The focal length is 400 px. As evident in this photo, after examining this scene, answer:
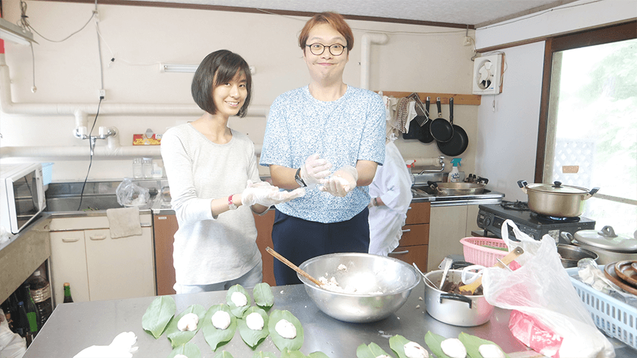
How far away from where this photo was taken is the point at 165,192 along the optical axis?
3244mm

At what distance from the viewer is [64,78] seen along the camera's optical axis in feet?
10.3

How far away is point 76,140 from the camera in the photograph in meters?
3.23

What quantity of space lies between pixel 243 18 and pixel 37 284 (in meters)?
2.52

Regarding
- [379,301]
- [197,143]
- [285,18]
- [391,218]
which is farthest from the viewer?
[285,18]

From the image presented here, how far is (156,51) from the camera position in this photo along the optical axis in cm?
329

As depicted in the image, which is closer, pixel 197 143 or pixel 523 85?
pixel 197 143

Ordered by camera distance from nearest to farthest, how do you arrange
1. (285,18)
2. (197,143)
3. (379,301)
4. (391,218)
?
1. (379,301)
2. (197,143)
3. (391,218)
4. (285,18)

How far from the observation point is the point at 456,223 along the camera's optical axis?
11.4 ft

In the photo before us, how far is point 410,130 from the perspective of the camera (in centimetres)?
392

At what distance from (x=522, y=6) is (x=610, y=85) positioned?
0.91 meters

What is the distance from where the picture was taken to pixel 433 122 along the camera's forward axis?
3982 millimetres

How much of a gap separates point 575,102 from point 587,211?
864mm

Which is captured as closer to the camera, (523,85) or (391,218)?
(391,218)

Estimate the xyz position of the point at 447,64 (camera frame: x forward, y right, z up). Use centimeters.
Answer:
(400, 129, 114)

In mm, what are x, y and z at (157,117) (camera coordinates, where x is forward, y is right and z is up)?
(3350, -1346, 518)

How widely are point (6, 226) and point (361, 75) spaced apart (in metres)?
2.90

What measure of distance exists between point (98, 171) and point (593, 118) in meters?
3.91

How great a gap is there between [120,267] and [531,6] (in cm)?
373

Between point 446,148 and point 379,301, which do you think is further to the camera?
point 446,148

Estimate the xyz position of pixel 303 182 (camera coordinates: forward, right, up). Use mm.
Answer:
(1492, -54, -14)

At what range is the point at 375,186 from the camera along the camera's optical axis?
9.45 feet

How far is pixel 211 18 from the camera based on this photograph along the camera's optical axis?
336cm
